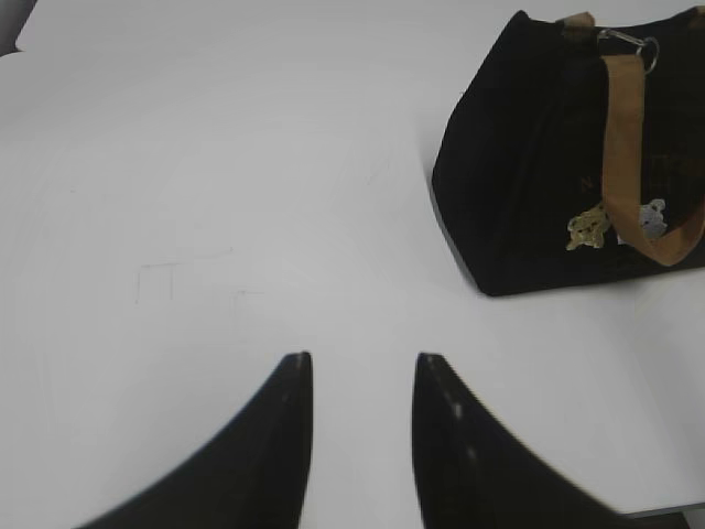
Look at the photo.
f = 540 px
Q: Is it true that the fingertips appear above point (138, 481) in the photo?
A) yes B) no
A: A
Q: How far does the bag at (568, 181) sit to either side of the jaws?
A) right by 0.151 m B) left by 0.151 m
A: A
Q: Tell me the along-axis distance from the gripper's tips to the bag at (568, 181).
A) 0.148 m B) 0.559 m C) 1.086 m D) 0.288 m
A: D
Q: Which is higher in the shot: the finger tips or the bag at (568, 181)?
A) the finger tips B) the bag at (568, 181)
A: B
